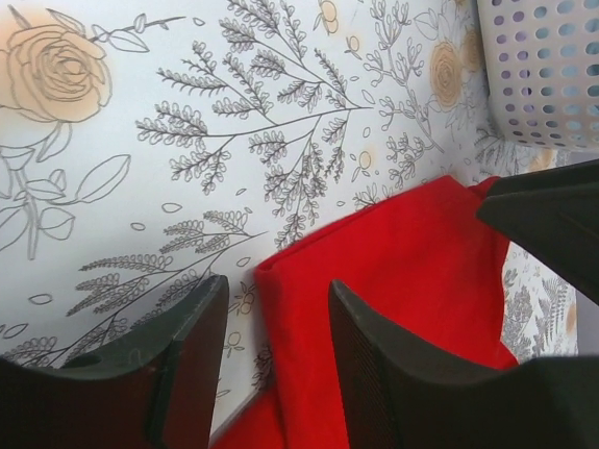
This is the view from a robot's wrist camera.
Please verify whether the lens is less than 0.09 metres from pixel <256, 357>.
no
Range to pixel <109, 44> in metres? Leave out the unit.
0.119
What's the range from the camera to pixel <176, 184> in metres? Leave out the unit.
0.137
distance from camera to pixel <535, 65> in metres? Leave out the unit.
0.254
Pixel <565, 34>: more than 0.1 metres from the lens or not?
yes
